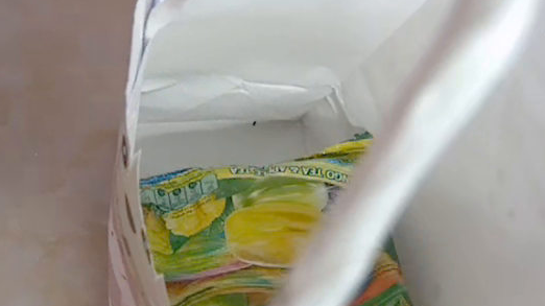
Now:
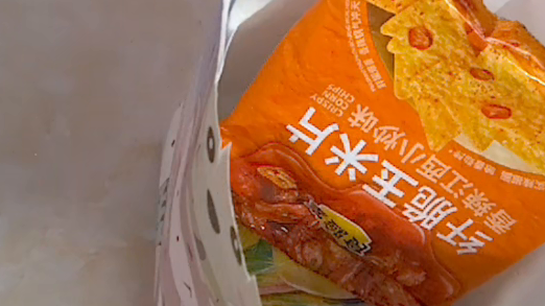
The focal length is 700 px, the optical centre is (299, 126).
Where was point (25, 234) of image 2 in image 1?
out of view
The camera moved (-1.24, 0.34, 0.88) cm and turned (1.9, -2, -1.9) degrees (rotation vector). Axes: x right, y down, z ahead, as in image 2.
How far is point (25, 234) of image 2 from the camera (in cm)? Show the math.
Same point in image 1: out of view, so can't triangulate
Depth ≈ 34.8 cm
